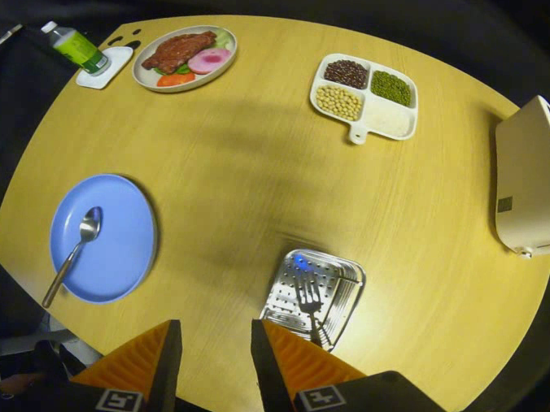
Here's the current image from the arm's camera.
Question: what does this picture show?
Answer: a robot gripper's view of a wooden table set with food, dishes, cutlery and a bottle.

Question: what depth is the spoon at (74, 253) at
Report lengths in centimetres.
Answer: 31.5 cm or so.

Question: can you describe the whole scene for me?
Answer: a light wooden table with rounded edges holds a blue plate with a spoon, a metal tray with a fork, a plate of food, and a white divided dish with beans and grains. there's also a bottle with a green label on a white coaster and a pale appliance-like object at the right edge. two black and orange gripper fingers reach in from the bottom.

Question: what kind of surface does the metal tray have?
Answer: it's shiny and dotted with small holes.

